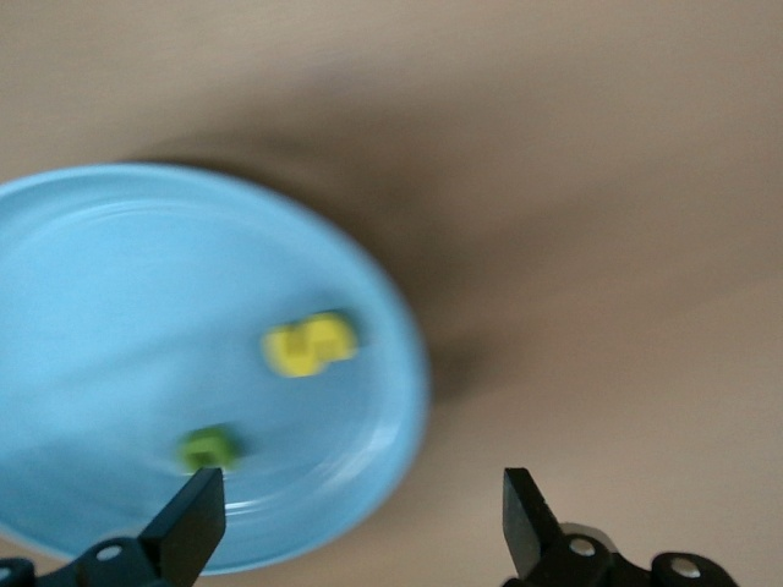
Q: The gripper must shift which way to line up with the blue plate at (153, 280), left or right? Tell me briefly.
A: Left.
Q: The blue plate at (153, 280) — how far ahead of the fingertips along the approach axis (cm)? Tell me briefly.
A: Still 2.3 cm.
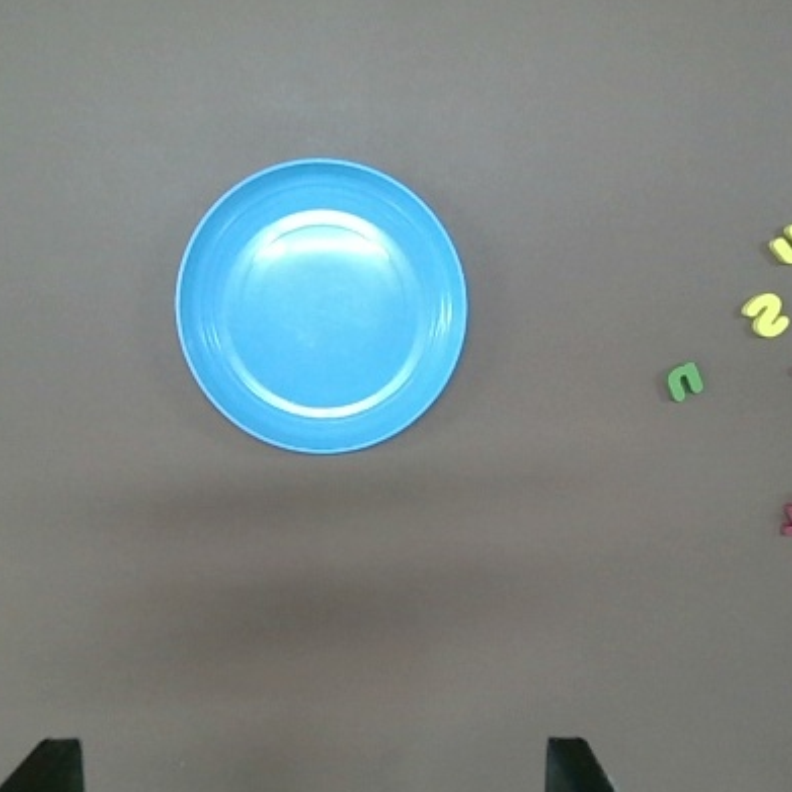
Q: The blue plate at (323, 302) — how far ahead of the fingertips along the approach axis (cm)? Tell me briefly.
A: Still 39.7 cm.
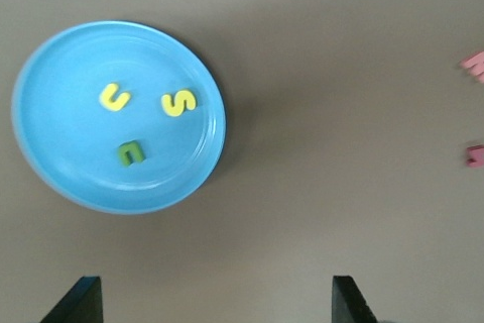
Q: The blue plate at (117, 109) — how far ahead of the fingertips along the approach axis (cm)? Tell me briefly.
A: Still 22.5 cm.
